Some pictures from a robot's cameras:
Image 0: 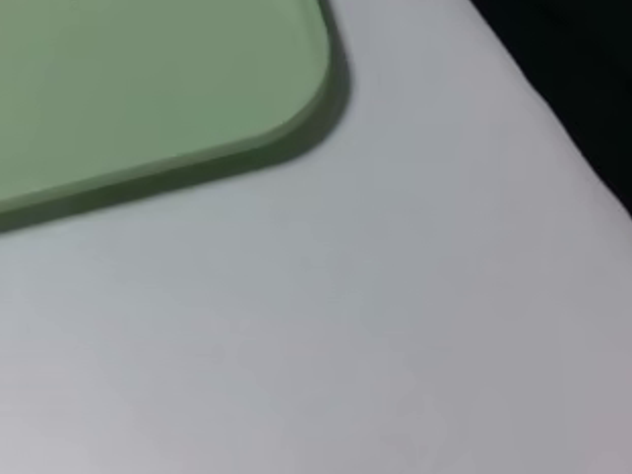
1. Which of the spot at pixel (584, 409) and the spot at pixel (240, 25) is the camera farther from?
The spot at pixel (240, 25)
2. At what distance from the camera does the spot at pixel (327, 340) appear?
Approximately 382mm
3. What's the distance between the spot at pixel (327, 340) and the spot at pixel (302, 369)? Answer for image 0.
Approximately 12mm
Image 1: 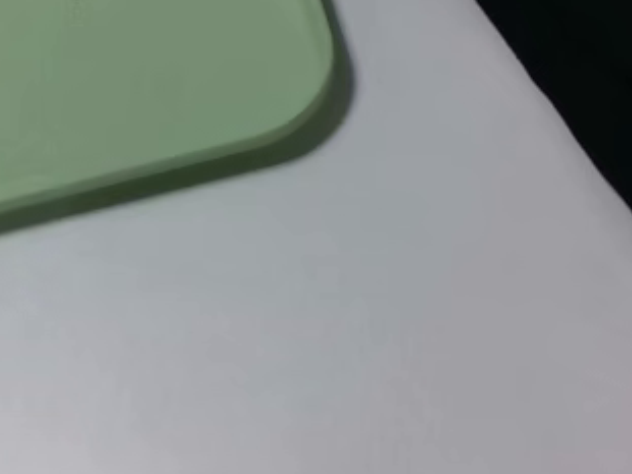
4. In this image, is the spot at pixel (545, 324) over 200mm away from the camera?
Yes
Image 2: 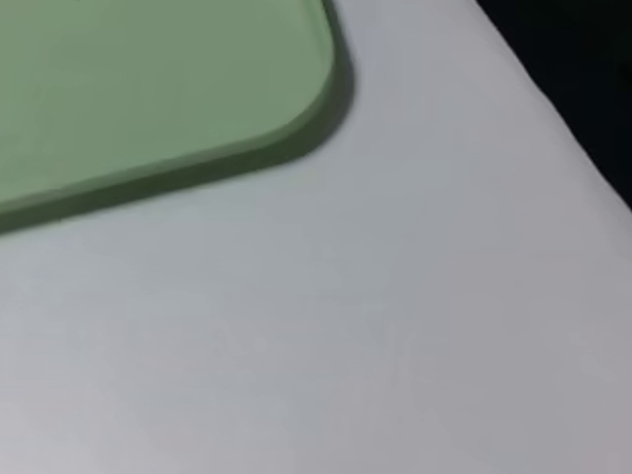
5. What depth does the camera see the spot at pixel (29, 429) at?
Approximately 377mm
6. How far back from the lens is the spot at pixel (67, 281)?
Approximately 398mm
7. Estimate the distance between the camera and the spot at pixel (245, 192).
Approximately 408mm
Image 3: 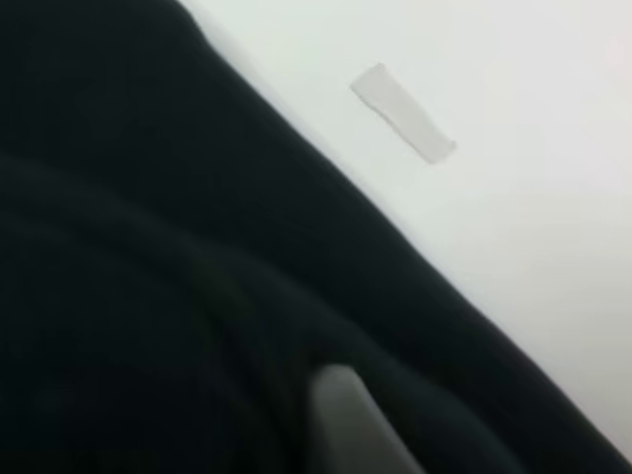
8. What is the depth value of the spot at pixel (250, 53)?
Approximately 318mm
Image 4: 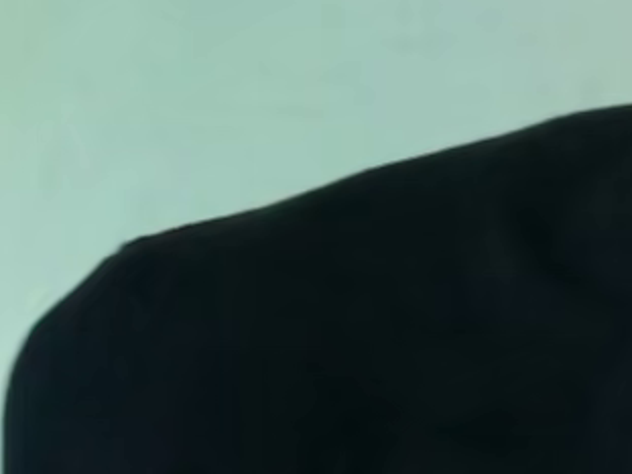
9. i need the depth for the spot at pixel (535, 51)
Approximately 289mm
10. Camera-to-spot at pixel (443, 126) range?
Approximately 289mm
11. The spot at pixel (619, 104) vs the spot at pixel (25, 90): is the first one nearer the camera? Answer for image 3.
No
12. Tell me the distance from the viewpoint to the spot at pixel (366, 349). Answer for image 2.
Approximately 381mm
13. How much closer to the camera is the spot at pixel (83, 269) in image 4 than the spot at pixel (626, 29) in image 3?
53mm
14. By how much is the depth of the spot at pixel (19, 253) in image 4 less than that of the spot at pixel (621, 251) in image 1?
79mm
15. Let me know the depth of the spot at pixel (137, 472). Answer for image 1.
Approximately 369mm
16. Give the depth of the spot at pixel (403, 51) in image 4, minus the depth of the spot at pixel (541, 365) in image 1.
-76mm
